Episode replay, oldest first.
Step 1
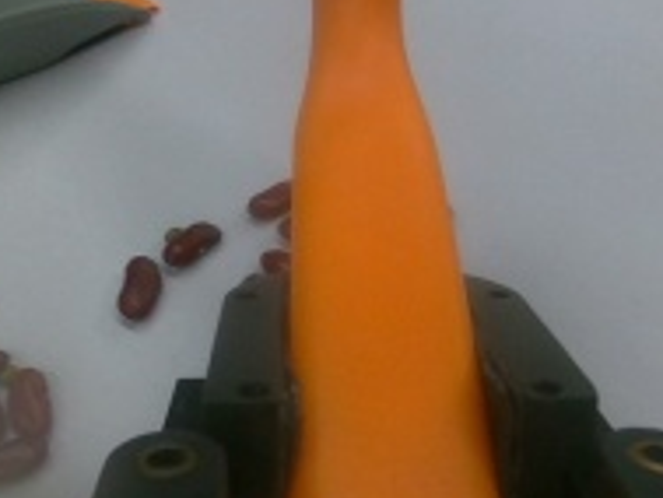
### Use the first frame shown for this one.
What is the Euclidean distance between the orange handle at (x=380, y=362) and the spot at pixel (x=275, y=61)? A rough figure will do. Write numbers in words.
seven inches

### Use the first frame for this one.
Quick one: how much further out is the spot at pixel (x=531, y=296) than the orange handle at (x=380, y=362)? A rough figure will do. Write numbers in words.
four inches

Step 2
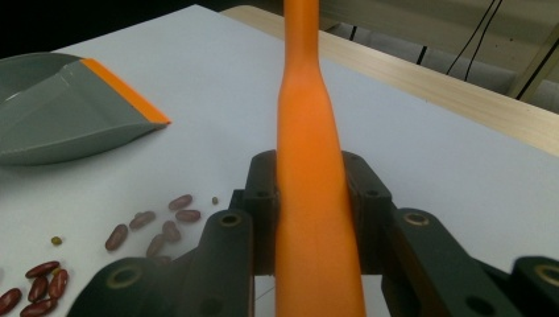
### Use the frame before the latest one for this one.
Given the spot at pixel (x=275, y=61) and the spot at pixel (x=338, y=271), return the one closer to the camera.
the spot at pixel (x=338, y=271)

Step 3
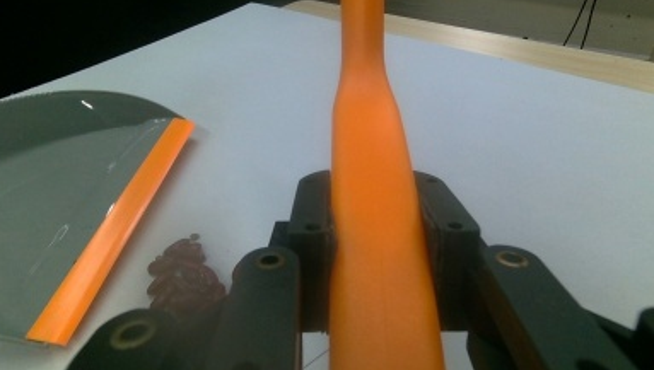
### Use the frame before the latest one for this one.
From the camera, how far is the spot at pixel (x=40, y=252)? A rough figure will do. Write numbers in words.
seven inches

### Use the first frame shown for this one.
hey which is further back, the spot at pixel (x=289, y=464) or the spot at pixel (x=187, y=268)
the spot at pixel (x=187, y=268)

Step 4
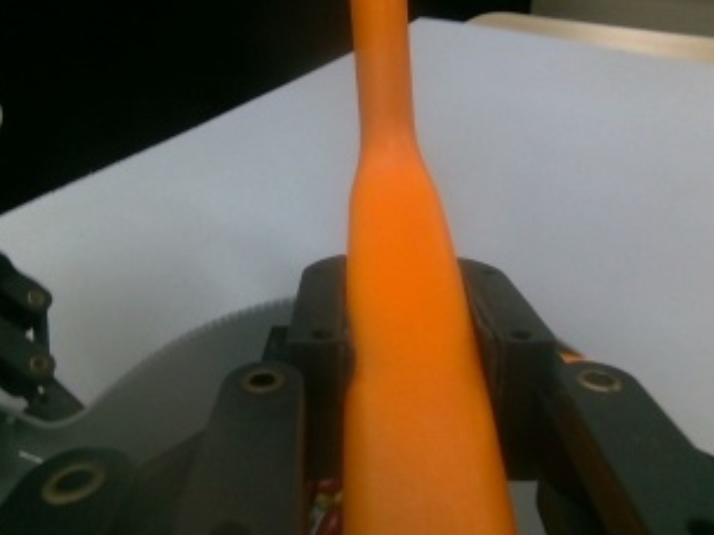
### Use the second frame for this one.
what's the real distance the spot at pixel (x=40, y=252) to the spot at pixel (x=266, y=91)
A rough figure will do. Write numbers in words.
nine inches

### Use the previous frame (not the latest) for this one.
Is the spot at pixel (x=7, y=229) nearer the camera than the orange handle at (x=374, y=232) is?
no

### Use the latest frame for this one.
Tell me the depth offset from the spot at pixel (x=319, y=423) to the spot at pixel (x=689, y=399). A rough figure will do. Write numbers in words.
three inches

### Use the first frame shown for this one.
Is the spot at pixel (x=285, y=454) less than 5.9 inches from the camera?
yes

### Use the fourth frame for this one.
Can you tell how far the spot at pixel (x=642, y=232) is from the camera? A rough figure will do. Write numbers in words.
nine inches

